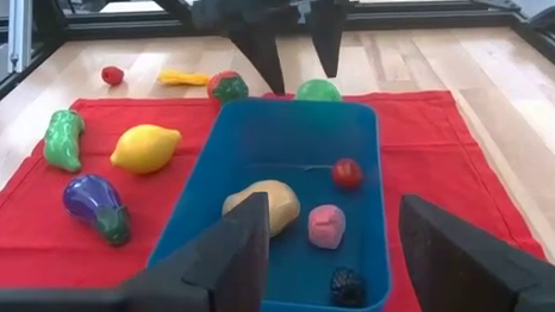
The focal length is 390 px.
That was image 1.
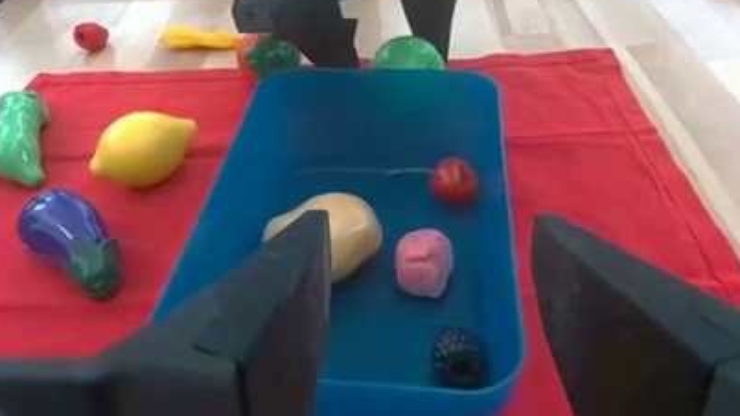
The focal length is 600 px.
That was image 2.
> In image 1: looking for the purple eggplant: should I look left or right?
left
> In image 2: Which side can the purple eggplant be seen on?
left
